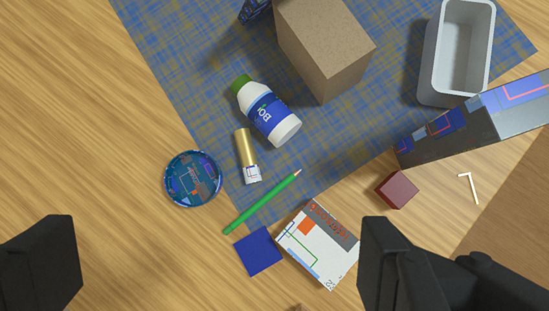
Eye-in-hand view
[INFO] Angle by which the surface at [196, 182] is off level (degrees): 0
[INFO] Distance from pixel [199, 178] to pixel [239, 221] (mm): 77
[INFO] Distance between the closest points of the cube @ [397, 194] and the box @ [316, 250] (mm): 57
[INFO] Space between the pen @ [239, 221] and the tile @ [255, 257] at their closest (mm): 13
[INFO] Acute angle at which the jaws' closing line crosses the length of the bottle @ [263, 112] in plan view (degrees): 47
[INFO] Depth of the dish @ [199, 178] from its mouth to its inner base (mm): 18
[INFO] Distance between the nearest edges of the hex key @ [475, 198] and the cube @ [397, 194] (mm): 59
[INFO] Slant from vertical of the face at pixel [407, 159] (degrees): 0
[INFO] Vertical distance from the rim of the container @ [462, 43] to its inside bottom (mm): 48
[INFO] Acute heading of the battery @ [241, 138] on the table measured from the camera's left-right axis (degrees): 75
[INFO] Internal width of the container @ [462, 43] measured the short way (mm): 52
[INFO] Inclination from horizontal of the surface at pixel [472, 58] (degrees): 90
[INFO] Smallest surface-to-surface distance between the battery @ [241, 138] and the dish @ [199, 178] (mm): 27
